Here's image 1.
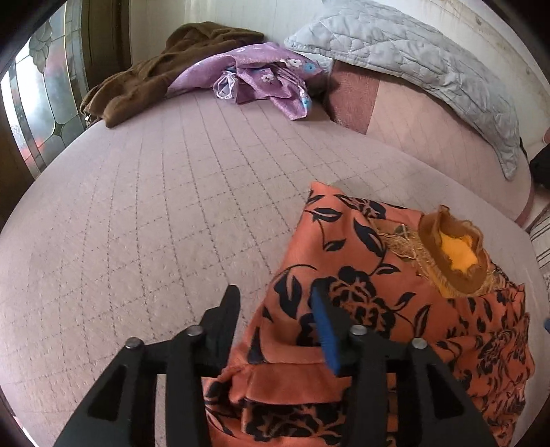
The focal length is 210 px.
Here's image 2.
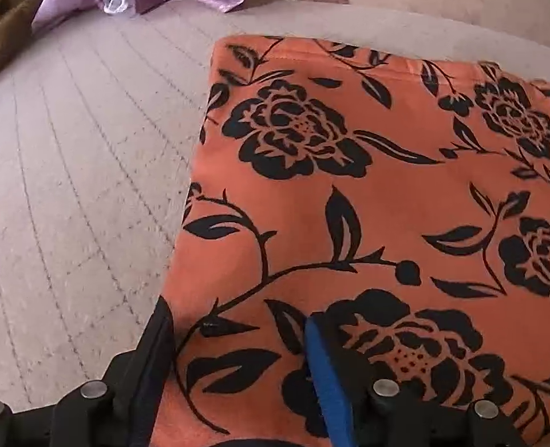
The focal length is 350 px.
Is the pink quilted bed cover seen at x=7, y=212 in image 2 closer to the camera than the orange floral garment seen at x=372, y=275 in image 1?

No.

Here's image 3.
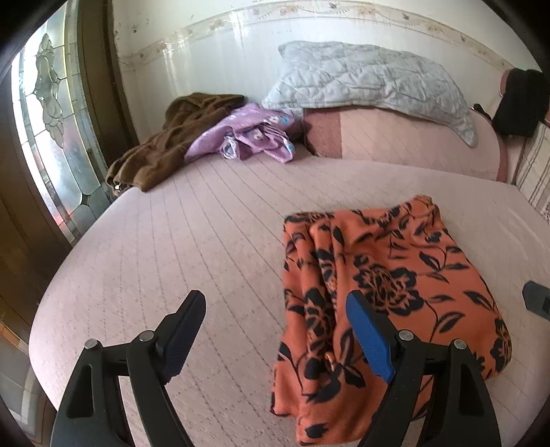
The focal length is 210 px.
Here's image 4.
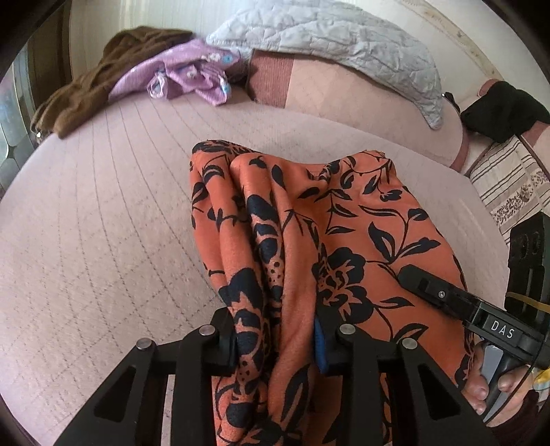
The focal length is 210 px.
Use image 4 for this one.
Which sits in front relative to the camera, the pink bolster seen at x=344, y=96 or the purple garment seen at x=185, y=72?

The purple garment.

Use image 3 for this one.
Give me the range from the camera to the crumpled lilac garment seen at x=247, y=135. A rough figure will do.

18 in.

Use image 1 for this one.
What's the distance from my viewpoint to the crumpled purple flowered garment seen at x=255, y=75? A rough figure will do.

11 in.

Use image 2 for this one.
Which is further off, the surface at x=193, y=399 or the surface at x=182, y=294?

The surface at x=182, y=294.

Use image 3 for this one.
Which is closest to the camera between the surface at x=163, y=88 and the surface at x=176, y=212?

The surface at x=176, y=212.

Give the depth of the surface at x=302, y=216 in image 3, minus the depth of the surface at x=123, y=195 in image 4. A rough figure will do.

3 in.

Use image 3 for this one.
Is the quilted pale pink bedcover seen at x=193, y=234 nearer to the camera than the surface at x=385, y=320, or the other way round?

The surface at x=385, y=320.

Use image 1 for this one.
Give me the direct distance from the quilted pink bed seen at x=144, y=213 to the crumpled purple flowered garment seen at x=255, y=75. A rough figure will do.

12 in.

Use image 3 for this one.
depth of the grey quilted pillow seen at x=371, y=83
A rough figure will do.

14 in.

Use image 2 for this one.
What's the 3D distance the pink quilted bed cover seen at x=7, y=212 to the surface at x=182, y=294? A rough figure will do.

8 in.

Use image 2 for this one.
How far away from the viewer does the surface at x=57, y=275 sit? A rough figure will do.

7 in.

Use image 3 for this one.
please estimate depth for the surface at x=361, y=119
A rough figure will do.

18 in.

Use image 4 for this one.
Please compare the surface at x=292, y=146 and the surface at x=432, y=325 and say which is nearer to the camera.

The surface at x=432, y=325.

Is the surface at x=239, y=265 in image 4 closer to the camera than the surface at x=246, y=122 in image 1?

Yes.

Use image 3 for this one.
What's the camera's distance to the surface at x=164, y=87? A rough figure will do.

29 in.

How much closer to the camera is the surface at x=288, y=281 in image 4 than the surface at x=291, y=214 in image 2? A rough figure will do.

2 in.

